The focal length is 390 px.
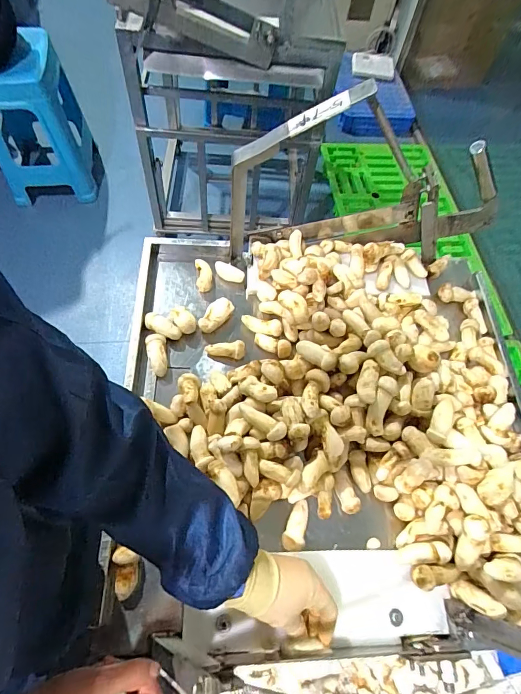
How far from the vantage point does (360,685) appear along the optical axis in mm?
600

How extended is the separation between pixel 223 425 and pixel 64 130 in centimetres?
186.6

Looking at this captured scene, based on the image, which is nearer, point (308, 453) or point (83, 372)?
point (83, 372)

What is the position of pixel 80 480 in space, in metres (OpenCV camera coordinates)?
(-0.129, 0.096, 0.277)

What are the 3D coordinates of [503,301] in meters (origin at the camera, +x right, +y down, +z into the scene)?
(0.989, -0.186, 1.591)

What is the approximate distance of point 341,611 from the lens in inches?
17.55

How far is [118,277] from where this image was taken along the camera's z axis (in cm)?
155.5

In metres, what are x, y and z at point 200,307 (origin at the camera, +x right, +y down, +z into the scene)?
(-0.100, -0.066, 0.655)

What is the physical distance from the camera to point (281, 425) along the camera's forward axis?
0.499 metres

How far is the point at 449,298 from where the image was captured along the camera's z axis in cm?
67.3

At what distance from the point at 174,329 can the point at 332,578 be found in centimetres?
40.1

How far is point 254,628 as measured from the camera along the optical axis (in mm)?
432

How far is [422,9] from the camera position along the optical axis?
171.4 cm

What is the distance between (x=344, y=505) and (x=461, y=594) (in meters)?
0.163

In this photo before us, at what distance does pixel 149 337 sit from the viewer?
0.597m

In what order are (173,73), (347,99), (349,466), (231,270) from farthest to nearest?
(173,73) > (231,270) > (349,466) > (347,99)

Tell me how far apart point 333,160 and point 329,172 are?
0.072m

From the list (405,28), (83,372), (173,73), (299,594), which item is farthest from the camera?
(405,28)

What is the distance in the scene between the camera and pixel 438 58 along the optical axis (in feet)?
6.072

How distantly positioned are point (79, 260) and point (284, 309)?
4.336ft

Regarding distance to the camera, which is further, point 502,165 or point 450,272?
point 502,165

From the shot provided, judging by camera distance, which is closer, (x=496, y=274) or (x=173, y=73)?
(x=173, y=73)

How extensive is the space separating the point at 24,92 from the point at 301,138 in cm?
96.4
